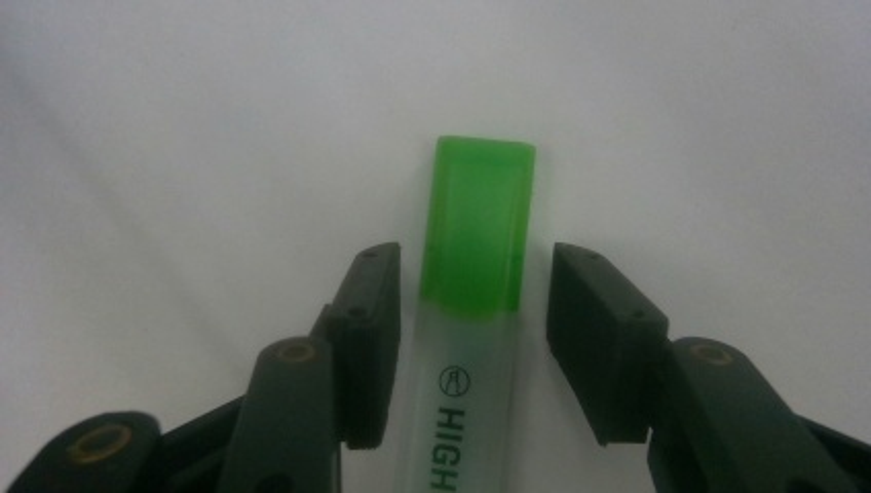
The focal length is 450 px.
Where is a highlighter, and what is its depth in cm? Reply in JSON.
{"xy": [461, 366], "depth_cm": 9.9}
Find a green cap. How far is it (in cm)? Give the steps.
Pixel: (481, 179)
Opposite edges: (467, 317), (487, 140)
Span in the image = √((487 - 467)² + (317 - 140)²) = 178 px
Actual span ≈ 4.5 cm
Depth = focal length · actual span / span in the image = 450 · 4.5 / 178 = 11.4 cm
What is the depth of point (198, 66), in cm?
13.0
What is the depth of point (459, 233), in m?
0.11
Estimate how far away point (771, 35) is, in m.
0.12
